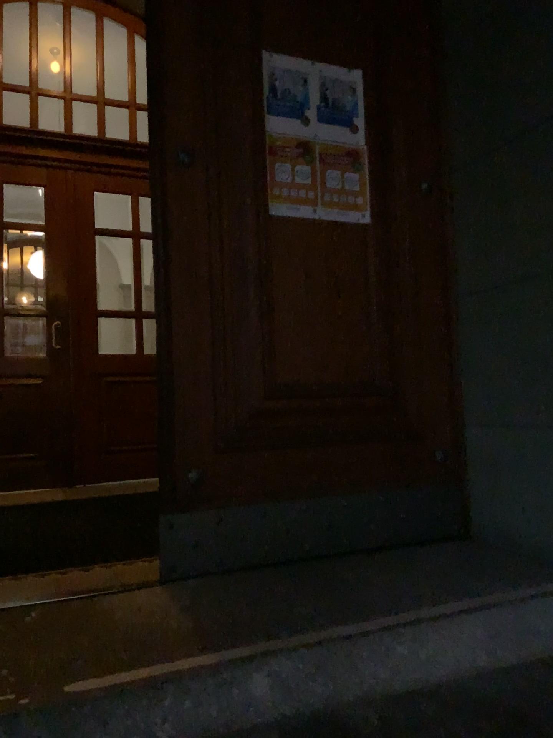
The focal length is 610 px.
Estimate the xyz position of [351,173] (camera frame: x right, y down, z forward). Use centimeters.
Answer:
(29, -72, 234)

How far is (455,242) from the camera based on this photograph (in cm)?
247

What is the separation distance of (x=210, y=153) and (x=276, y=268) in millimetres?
462

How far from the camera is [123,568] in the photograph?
218 centimetres

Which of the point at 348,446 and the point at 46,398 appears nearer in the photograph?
the point at 348,446

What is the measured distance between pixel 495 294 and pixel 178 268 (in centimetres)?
116

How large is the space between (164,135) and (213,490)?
3.93ft

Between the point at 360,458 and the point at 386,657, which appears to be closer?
the point at 386,657

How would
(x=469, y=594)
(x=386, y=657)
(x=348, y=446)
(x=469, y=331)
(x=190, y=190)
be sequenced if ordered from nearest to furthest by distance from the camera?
(x=386, y=657)
(x=469, y=594)
(x=190, y=190)
(x=348, y=446)
(x=469, y=331)

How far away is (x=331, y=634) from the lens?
147 centimetres

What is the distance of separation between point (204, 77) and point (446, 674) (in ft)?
6.59

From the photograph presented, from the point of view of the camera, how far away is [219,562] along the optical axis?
78.7 inches

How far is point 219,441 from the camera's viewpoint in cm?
207

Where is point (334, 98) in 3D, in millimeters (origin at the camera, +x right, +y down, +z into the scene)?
(226, -1007, 2340)

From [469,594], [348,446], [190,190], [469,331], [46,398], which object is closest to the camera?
[469,594]

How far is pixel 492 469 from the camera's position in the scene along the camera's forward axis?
2279mm

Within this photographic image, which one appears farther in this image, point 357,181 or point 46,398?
point 46,398

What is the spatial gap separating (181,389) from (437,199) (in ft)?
4.36

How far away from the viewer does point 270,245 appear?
219 centimetres

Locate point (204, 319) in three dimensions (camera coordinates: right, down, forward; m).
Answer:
(-0.24, -0.14, 2.07)

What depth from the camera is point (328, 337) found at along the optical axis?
7.38 ft

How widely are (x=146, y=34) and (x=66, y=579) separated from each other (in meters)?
1.86

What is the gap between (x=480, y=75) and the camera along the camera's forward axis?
2.31 meters
